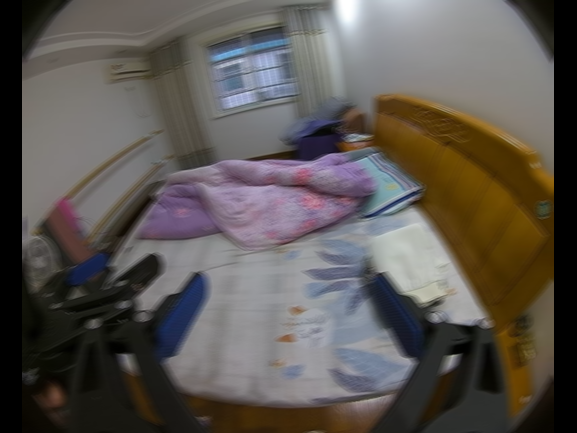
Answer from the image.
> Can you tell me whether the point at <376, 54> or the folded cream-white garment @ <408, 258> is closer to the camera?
The folded cream-white garment @ <408, 258>
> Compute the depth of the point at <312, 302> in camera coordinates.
Approx. 75.0 cm
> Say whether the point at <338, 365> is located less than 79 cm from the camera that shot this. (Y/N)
Y
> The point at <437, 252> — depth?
Approx. 76.4 cm
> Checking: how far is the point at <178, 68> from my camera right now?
Approx. 231.0 cm
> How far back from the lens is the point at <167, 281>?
Approx. 92.6 cm
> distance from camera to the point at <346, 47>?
Approx. 188.1 cm
